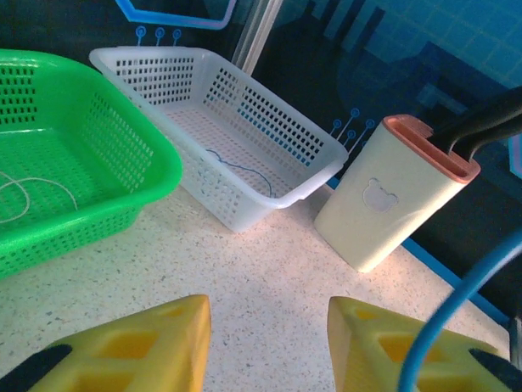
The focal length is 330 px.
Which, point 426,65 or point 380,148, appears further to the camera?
point 426,65

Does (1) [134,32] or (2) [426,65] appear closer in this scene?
(1) [134,32]

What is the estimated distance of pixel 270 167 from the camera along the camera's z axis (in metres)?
0.603

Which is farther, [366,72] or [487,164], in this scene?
[366,72]

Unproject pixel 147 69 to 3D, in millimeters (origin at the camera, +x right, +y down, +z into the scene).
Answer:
(-184, -205, 531)

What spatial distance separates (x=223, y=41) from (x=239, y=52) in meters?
0.050

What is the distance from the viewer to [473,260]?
0.605 metres

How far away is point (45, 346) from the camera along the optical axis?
0.904ft

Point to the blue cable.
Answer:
(468,296)

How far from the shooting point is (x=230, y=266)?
415mm

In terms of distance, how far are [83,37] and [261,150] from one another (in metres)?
0.325

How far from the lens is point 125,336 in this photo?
71 millimetres

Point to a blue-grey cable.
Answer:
(242, 168)

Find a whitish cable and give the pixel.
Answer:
[28, 202]

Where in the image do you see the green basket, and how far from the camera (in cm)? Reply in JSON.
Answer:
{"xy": [121, 185], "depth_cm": 41.6}

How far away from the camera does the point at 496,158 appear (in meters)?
0.535

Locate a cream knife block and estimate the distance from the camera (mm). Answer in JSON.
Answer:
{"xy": [391, 203], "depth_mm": 439}

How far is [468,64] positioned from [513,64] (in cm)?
5.9

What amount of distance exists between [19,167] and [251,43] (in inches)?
19.49

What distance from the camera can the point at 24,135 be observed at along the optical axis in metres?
0.420

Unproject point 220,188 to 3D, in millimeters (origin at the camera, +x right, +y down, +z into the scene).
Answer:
(-50, -9, 406)

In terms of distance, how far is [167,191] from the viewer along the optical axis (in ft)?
1.083
